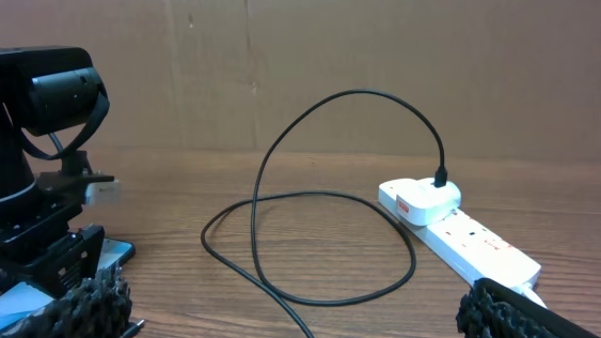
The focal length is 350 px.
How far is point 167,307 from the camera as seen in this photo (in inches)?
12.73

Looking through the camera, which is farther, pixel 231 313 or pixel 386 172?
pixel 386 172

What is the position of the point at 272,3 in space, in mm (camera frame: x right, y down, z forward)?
(-43, -258, 540)

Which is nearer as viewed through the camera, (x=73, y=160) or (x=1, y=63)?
(x=1, y=63)

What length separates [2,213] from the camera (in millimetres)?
262

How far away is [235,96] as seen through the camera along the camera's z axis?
61.3 centimetres

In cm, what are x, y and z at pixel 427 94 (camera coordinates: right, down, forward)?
(20.9, -12.2, 56.6)

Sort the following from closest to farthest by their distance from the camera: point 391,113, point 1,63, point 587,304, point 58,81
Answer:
point 1,63 → point 58,81 → point 587,304 → point 391,113

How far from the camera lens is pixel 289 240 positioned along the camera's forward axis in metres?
0.41

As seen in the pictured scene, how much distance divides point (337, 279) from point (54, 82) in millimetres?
299

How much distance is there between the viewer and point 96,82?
30.0 centimetres

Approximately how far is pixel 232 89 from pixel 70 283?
0.40 meters

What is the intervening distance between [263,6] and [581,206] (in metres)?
0.54

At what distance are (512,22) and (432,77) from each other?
0.433 feet

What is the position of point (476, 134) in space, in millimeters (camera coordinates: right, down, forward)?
(299, -59, 583)

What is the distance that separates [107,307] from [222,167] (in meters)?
0.52

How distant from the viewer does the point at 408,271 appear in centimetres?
35.2

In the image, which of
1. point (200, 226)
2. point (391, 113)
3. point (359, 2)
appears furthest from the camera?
point (391, 113)

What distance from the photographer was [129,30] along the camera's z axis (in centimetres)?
58.8

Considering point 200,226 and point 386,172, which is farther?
point 386,172

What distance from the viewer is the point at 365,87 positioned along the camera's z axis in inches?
22.63

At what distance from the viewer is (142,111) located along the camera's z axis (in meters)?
0.65

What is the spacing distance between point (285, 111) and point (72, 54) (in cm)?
36.7
